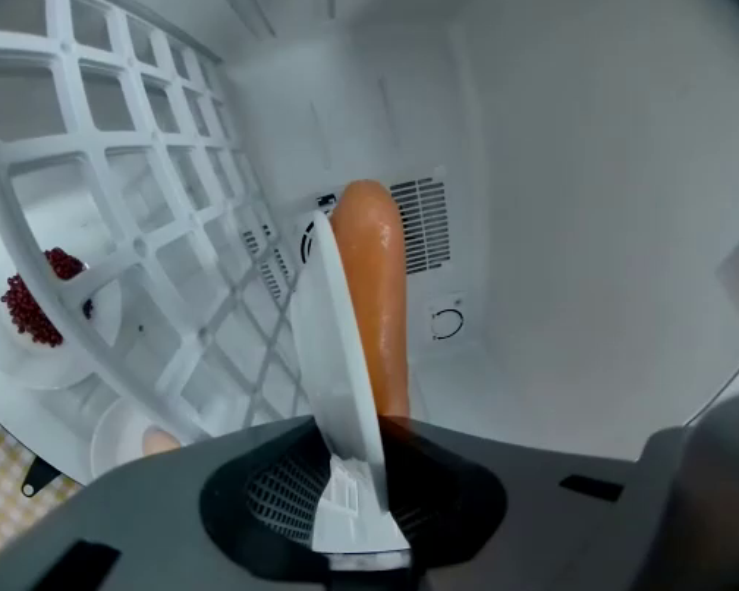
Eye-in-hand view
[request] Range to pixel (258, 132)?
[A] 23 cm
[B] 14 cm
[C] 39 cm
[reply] B
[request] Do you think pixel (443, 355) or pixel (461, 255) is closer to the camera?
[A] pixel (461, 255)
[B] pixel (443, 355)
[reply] A
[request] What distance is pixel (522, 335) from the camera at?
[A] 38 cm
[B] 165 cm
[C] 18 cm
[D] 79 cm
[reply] C
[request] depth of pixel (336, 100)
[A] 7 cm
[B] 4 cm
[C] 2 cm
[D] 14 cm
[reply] D
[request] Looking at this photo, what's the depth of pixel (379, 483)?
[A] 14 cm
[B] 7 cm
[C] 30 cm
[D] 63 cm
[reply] B
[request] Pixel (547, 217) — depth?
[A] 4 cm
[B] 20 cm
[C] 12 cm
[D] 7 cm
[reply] C
